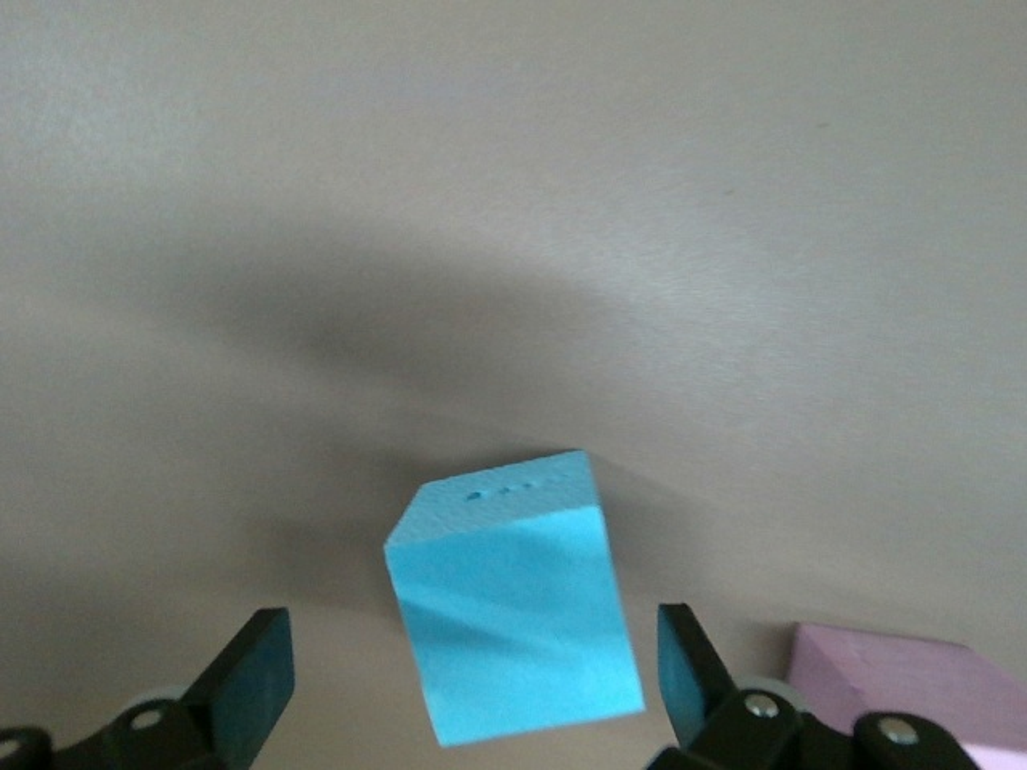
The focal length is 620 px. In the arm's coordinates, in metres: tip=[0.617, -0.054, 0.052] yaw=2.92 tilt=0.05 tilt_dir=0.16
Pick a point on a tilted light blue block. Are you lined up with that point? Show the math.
Tilted light blue block: at (515, 618)
Spot straight below the gripper: (476, 611)
Error right in the picture ≈ 0.011 m
Error up in the picture ≈ -0.002 m
Picture right, in the arm's axes = (cos(yaw), sin(yaw)) = (cos(2.92), sin(2.92)) = (-0.976, 0.220)
Picture up, in the arm's axes = (-sin(yaw), cos(yaw)) = (-0.220, -0.976)
Move = error right · picture right + error up · picture up = 0.011 · (-0.976, 0.220) + (-0.002) · (-0.220, -0.976) = (-0.010, 0.004) m
Goal = tip + move = (0.617, -0.054) + (-0.010, 0.004) = (0.607, -0.050) m
Length of the move = √((-0.010)² + 0.004²) = 0.011 m
Lined up (within 0.02 m)? 0.011 < 0.02, so yes
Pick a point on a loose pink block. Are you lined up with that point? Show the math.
Loose pink block: at (899, 688)
Spot straight below the gripper: (476, 611)
Error right in the picture ≈ 0.127 m
Error up in the picture ≈ -0.037 m
Picture right, in the arm's axes = (cos(yaw), sin(yaw)) = (cos(2.92), sin(2.92)) = (-0.976, 0.220)
Picture up, in the arm's axes = (-sin(yaw), cos(yaw)) = (-0.220, -0.976)
Move = error right · picture right + error up · picture up = 0.127 · (-0.976, 0.220) + (-0.037) · (-0.220, -0.976) = (-0.116, 0.064) m
Goal = tip + move = (0.617, -0.054) + (-0.116, 0.064) = (0.501, 0.010) m
Length of the move = √((-0.116)² + 0.064²) = 0.132 m
Lined up (within 0.02 m)? 0.132 ≥ 0.02, so no
